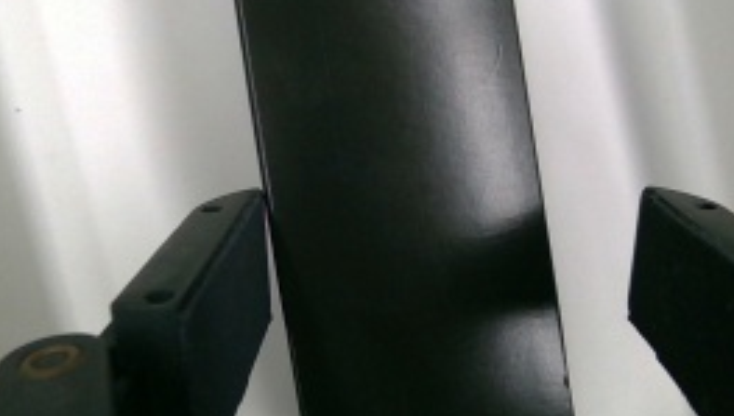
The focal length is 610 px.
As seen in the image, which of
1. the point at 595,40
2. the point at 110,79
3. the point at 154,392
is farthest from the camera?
the point at 595,40

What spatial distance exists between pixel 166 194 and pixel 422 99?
83 mm

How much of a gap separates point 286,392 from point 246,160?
60mm

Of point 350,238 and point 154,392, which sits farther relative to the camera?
point 350,238

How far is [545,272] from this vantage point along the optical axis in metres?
0.096

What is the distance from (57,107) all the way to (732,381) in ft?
0.483

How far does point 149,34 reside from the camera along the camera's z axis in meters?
0.150

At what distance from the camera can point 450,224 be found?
0.094 meters

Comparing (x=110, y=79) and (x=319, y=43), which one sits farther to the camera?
(x=110, y=79)

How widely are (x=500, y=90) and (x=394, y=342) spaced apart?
4.3cm

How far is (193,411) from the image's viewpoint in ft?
0.230

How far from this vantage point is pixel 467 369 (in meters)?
0.094

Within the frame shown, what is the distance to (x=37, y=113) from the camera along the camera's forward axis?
0.479 feet

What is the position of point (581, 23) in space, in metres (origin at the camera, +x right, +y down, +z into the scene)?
(0.062, -0.053, 0.169)

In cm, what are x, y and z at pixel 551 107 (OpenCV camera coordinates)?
(5.2, -2.8, 16.8)

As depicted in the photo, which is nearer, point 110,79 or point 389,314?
point 389,314

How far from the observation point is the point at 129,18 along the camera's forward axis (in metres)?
0.149

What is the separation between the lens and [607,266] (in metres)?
0.172

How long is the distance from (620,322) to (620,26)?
86 millimetres

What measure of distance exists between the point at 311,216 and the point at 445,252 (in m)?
0.021

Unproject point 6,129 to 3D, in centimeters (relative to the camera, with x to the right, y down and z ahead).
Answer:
(-8.4, -1.8, 14.5)

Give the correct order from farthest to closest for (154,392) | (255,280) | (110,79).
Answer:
(110,79) > (255,280) > (154,392)

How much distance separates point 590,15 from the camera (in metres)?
0.169
